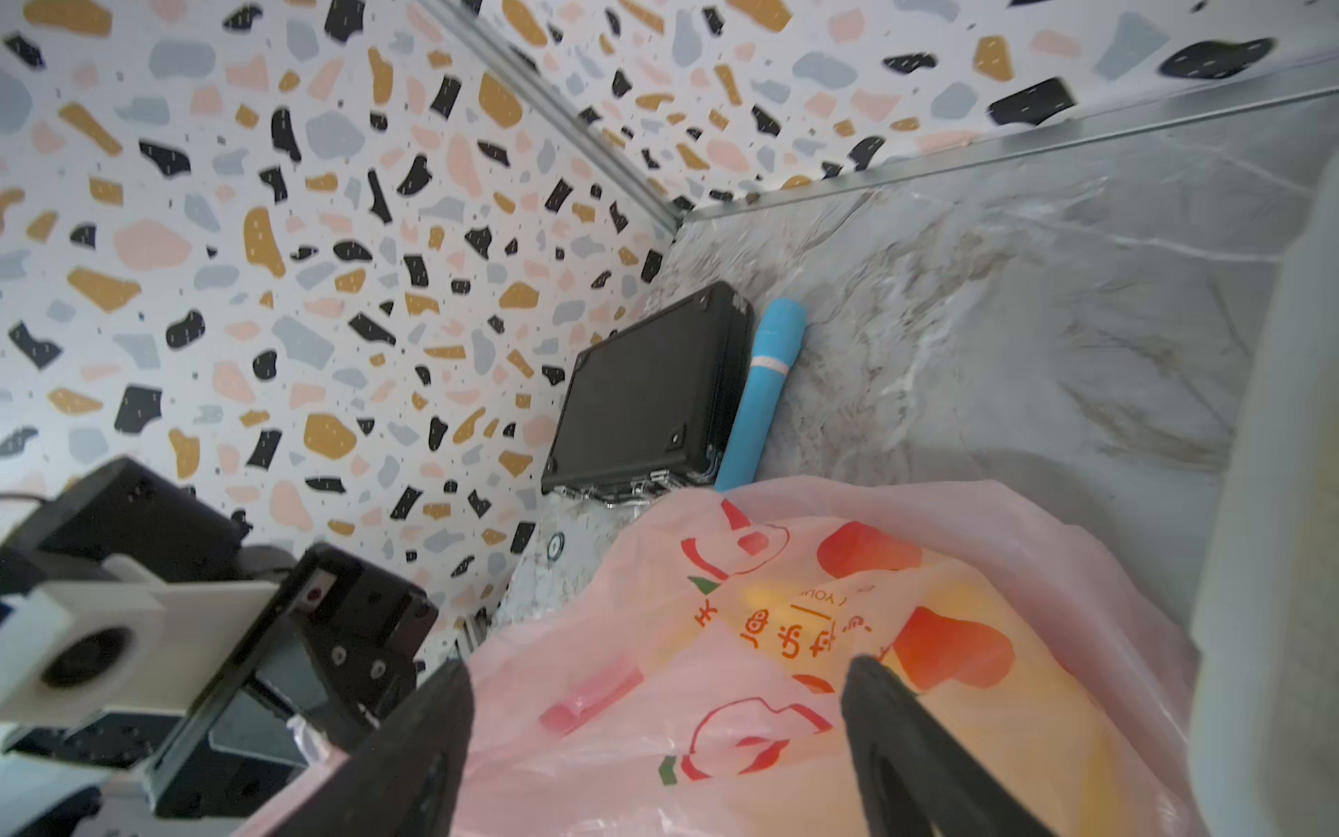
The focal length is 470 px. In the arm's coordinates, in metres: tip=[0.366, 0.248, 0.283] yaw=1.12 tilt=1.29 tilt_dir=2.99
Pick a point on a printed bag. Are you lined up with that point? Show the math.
Printed bag: at (797, 653)
Spot straight below the gripper: (1031, 780)
Error right in the picture ≈ -0.038 m
Error up in the picture ≈ 0.035 m
Picture right, in the arm's axes = (cos(yaw), sin(yaw)) = (cos(1.12), sin(1.12)) = (0.436, 0.900)
Picture up, in the arm's axes = (-sin(yaw), cos(yaw)) = (-0.900, 0.436)
Move = error right × picture right + error up × picture up = -0.038 × (0.436, 0.900) + 0.035 × (-0.900, 0.436) = (-0.048, -0.019) m
New position = tip + move = (0.366, 0.248) + (-0.048, -0.019) = (0.318, 0.229) m
Distance to move = √((-0.048)² + (-0.019)²) = 0.052 m
Lined up (within 0.02 m)? 0.052 ≥ 0.02, so no
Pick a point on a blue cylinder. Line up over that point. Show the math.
Blue cylinder: at (768, 384)
Spot straight below the gripper: (1031, 780)
Error right in the picture ≈ -0.082 m
Error up in the picture ≈ 0.282 m
Picture right, in the arm's axes = (cos(yaw), sin(yaw)) = (cos(1.12), sin(1.12)) = (0.436, 0.900)
Picture up, in the arm's axes = (-sin(yaw), cos(yaw)) = (-0.900, 0.436)
Move = error right × picture right + error up × picture up = -0.082 × (0.436, 0.900) + 0.282 × (-0.900, 0.436) = (-0.290, 0.049) m
New position = tip + move = (0.366, 0.248) + (-0.290, 0.049) = (0.076, 0.297) m
Distance to move = √((-0.290)² + 0.049²) = 0.294 m
Lined up before moving (within 0.02 m)? 0.294 ≥ 0.02, so no
